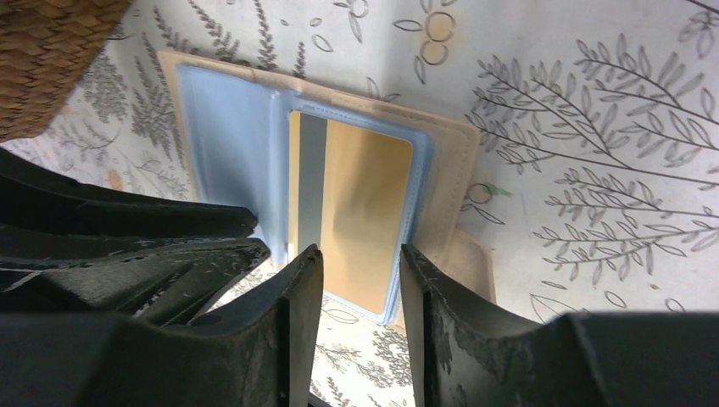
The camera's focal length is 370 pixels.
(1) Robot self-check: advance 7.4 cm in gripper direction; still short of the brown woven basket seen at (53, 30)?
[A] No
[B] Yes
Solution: B
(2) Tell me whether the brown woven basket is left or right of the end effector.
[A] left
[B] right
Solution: A
